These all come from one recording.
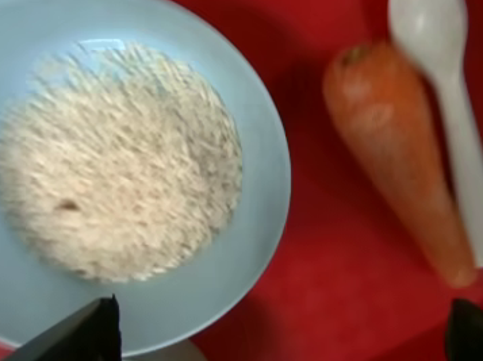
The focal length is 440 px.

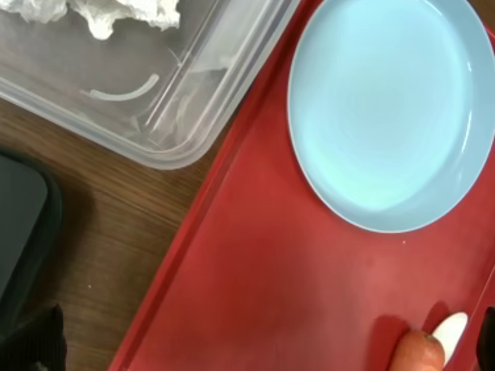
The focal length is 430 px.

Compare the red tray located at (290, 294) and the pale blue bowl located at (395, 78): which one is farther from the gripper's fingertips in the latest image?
The pale blue bowl.

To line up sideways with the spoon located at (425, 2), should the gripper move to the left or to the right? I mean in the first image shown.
Right.

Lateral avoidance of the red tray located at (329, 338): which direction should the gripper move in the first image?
Left.

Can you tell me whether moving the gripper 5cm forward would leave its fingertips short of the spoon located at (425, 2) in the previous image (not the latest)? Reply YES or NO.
YES.

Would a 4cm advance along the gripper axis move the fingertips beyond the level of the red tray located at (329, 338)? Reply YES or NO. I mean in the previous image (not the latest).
NO.

